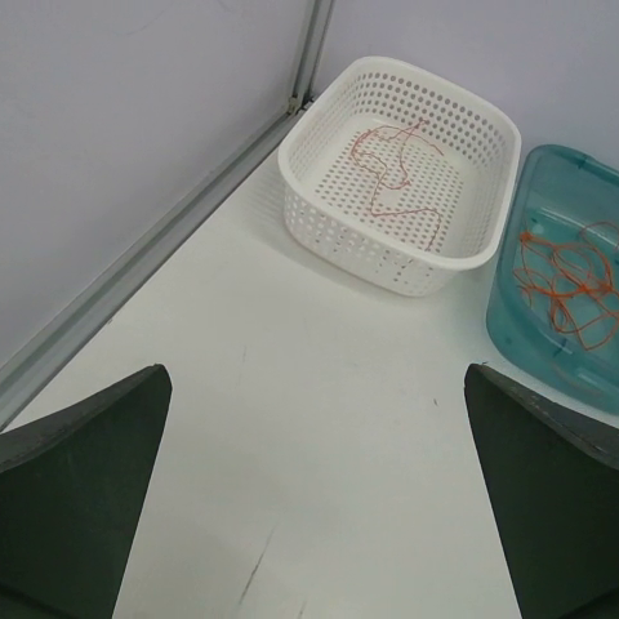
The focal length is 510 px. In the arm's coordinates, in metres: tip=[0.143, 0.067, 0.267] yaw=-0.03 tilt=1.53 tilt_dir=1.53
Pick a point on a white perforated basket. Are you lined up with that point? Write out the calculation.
White perforated basket: pixel (374, 237)
Spot straight below the gripper: (233, 561)
Gap right in the image ≈ 0.091 m
Gap up in the image ≈ 0.257 m
Image right, in the arm's axes = (cos(yaw), sin(yaw)) = (cos(-0.03), sin(-0.03)) = (1.000, -0.030)
Image up, in the arm's axes = (-sin(yaw), cos(yaw)) = (0.030, 1.000)
Move = gap right × image right + gap up × image up = 0.091 × (1.000, -0.030) + 0.257 × (0.030, 1.000) = (0.099, 0.254) m
Goal = tip + move = (0.143, 0.067) + (0.099, 0.254) = (0.242, 0.321) m
Distance to move = √(0.099² + 0.254²) = 0.273 m
Lined up (within 0.02 m)? 0.273 ≥ 0.02, so no
